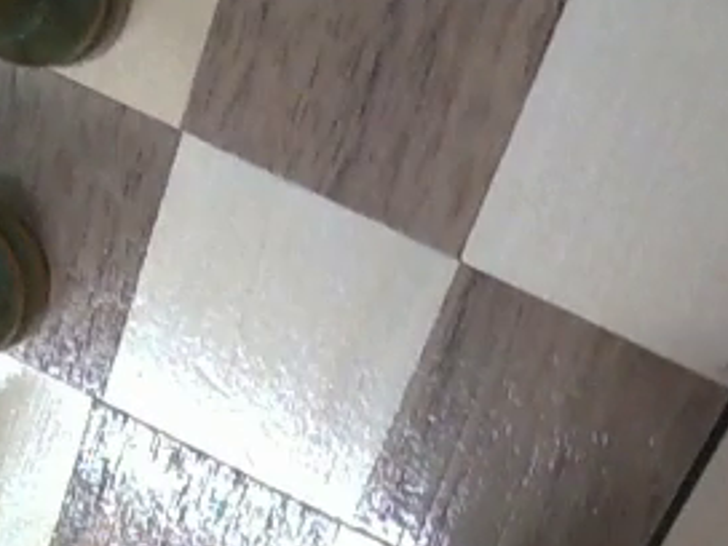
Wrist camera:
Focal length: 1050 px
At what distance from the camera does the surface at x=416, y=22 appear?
Roughly 3.8 inches

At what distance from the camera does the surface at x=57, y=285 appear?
Roughly 4.4 inches

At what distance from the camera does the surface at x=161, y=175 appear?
Roughly 4.2 inches

